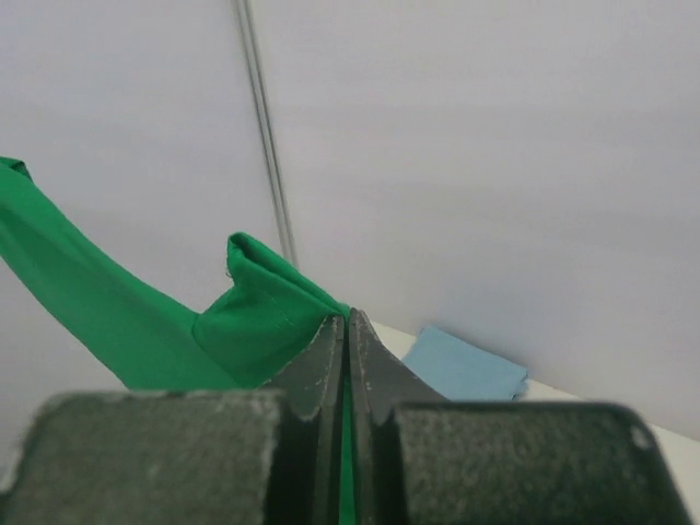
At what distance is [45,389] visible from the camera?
0.841 m

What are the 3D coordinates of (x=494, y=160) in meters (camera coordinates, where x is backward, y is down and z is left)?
(-0.777, -0.195, -0.259)

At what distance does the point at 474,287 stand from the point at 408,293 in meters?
0.183

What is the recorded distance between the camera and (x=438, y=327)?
1055 mm

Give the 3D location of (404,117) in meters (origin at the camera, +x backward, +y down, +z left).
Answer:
(-0.842, -0.295, -0.102)

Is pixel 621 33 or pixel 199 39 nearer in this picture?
pixel 621 33

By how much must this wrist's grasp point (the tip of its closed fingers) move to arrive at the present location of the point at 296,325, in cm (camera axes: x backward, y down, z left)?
(-0.3, 0.3, 1.8)

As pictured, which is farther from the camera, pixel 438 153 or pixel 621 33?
pixel 438 153

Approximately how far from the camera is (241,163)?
3.456ft

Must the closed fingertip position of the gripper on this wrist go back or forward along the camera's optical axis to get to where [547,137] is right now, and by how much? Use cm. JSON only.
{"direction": "forward", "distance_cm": 55.5}

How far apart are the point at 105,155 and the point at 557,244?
857 millimetres

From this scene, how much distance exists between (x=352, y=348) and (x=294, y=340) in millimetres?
49

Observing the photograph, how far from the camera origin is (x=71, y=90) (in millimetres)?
736

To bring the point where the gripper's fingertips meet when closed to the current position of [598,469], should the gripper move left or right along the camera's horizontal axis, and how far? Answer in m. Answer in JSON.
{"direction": "right", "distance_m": 0.019}

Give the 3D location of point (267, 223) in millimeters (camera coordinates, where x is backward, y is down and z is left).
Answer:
(-1184, -122, 233)

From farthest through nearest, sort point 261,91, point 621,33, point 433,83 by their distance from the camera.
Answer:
1. point 261,91
2. point 433,83
3. point 621,33

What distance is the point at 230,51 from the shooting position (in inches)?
37.18

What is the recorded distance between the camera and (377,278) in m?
1.108

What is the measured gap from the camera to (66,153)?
75.5 centimetres

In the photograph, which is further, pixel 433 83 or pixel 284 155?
pixel 284 155

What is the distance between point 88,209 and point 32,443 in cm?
91.9

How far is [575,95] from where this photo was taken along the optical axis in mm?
654

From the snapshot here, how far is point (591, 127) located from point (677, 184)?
14.8cm

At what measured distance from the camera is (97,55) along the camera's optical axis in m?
0.750

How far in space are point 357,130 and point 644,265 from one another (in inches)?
23.51

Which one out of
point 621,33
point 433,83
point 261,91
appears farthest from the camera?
point 261,91

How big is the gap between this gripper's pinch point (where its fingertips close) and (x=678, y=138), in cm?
68.1
